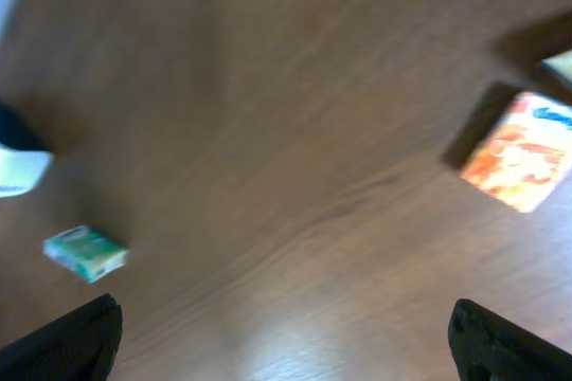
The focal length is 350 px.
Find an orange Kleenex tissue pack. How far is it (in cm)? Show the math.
Location: (523, 159)
Edges: (497, 124), (564, 175)
Size in pixels = √((564 - 497)² + (175 - 124)²) = 84 px
Real size ≈ 5.7 cm
Distance from the camera = focal length × real size / size in pixels = 350 × 5.7 / 84 = 23.8 cm
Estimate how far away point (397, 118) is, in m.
0.290
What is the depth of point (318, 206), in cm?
33.5
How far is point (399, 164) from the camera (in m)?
0.299
